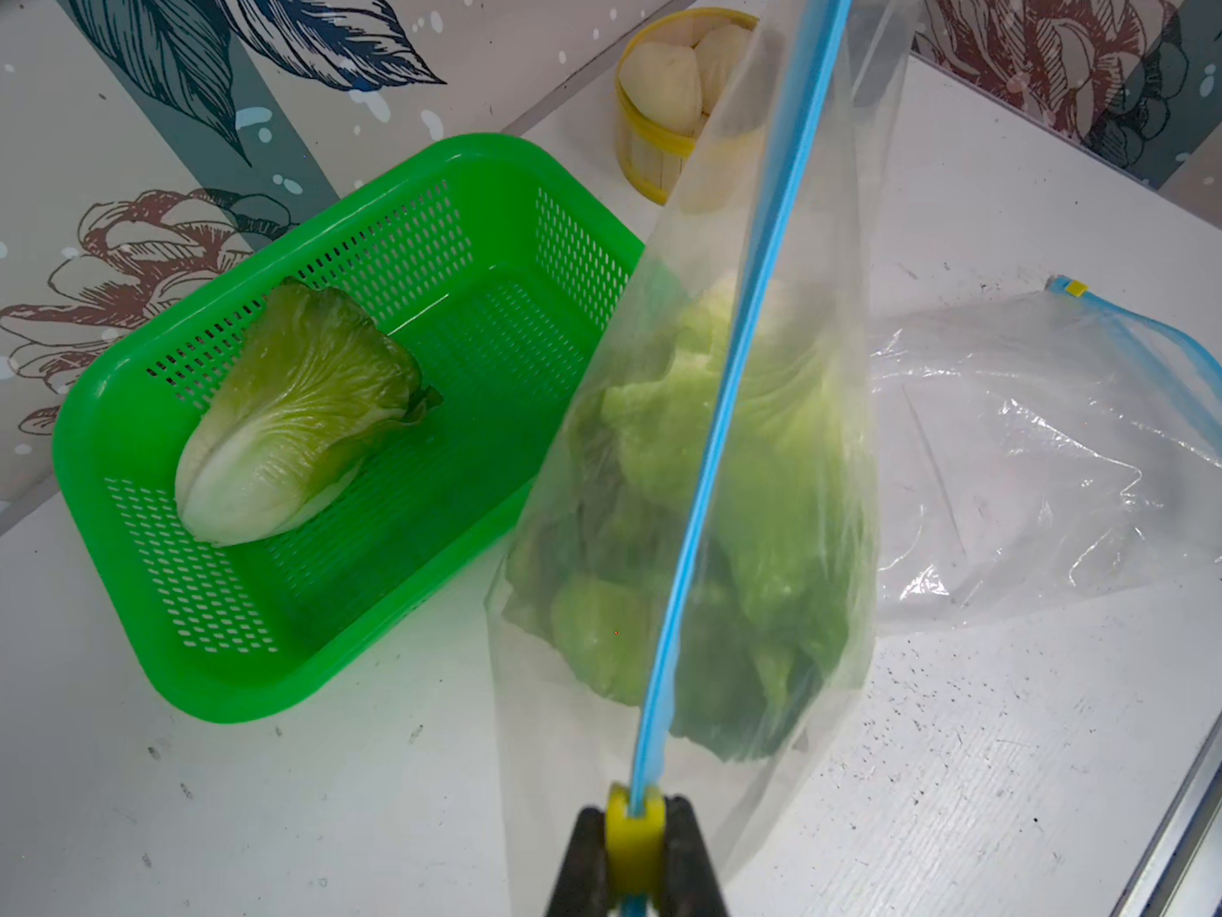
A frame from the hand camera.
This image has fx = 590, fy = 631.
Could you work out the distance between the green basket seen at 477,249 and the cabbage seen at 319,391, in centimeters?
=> ~19 centimeters
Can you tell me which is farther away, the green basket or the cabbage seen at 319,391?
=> The green basket
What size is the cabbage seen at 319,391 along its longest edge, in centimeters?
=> ~16 centimeters
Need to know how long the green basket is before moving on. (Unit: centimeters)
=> ~38 centimeters
